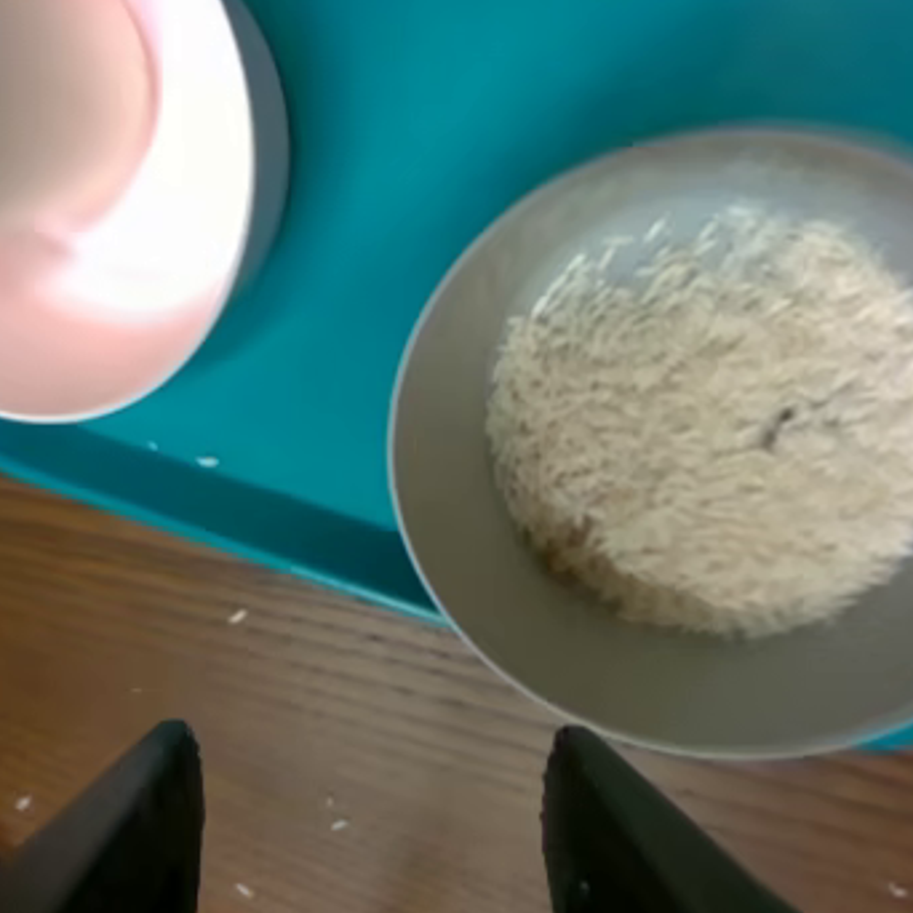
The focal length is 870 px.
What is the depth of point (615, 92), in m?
0.185
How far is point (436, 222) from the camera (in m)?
0.205
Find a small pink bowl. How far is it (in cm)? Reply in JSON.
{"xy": [41, 319], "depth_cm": 21.4}
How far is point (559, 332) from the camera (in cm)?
19.6
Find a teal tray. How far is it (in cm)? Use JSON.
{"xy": [468, 81], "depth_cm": 19.3}
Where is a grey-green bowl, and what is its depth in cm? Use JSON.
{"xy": [807, 692], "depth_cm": 18.0}
